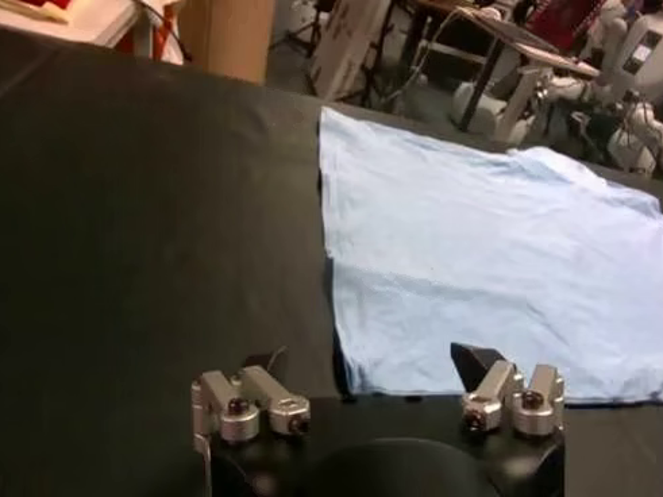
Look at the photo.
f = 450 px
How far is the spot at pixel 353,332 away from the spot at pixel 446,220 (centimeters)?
21.3 centimeters
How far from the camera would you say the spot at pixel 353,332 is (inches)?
12.9 inches
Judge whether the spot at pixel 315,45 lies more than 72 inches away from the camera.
Yep
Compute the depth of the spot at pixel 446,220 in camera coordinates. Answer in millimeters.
483 millimeters
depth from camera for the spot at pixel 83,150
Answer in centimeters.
41.5 centimeters
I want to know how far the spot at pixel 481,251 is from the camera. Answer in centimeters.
45.5 centimeters
